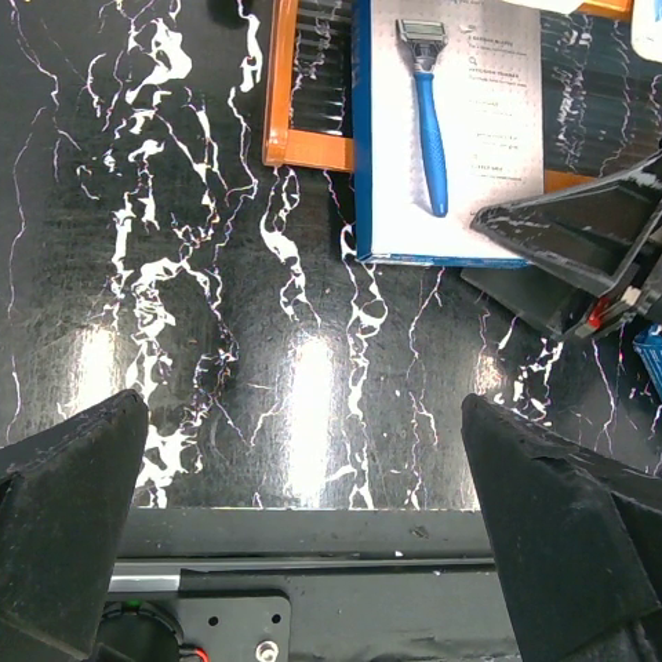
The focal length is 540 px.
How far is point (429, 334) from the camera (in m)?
0.38
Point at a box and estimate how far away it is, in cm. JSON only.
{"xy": [486, 83], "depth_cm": 32.3}
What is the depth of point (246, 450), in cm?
35.2
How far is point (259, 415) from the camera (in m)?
0.35
